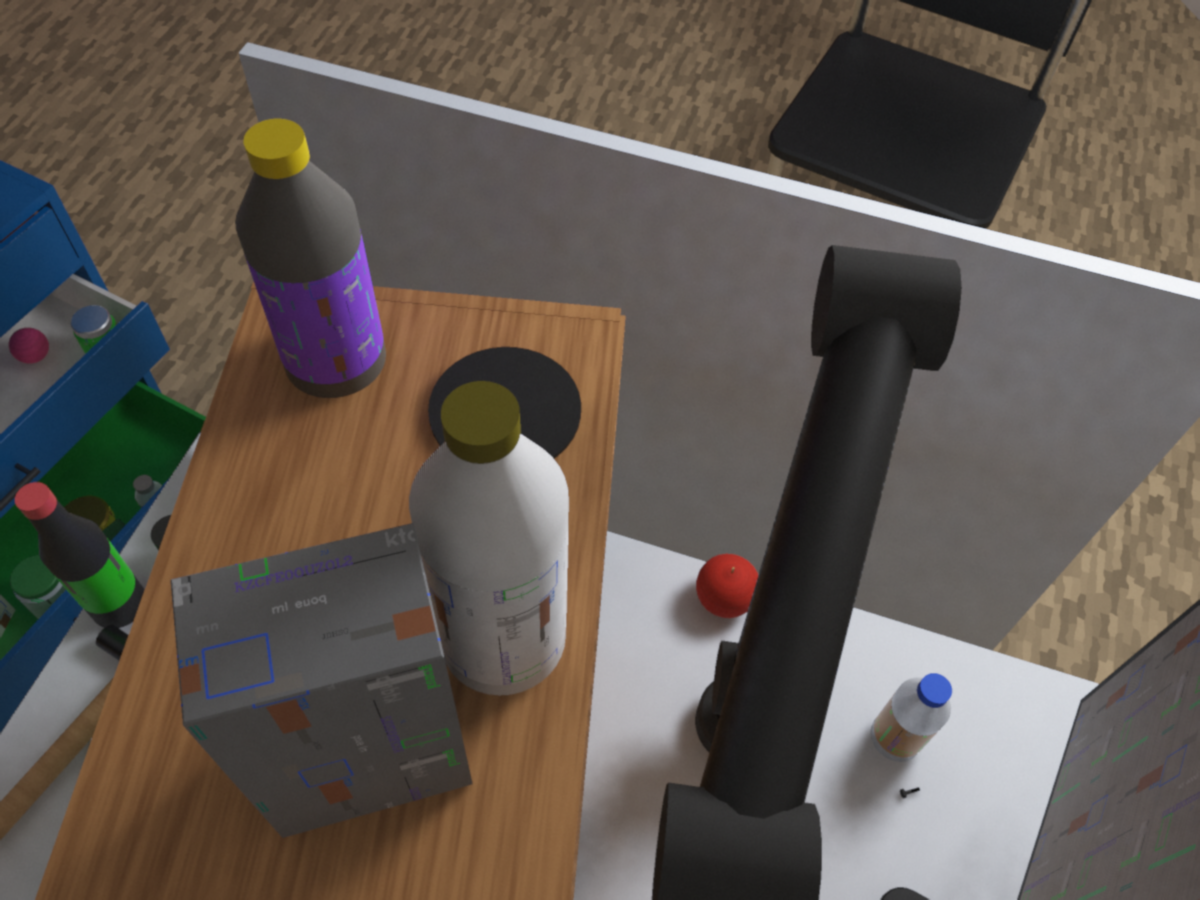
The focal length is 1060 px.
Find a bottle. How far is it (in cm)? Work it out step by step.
Location: (493, 543)
Edge pixels: (417, 538), (567, 538)
Span in pixels = 567 − 417 = 150 px
Real span ≈ 6.4 cm
Distance from the camera = focal length × real span / span in pixels = 1060 × 6.4 / 150 = 45.2 cm
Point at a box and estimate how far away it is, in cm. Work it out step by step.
Location: (320, 680)
Edge pixels: (182, 718), (443, 657)
Span in pixels = √((443 − 182)² + (718 − 657)²) = 268 px
Real span ≈ 9.4 cm
Distance from the camera = focal length × real span / span in pixels = 1060 × 9.4 / 268 = 37.2 cm
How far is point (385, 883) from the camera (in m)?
0.509
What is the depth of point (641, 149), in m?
1.100
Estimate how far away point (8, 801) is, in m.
1.023
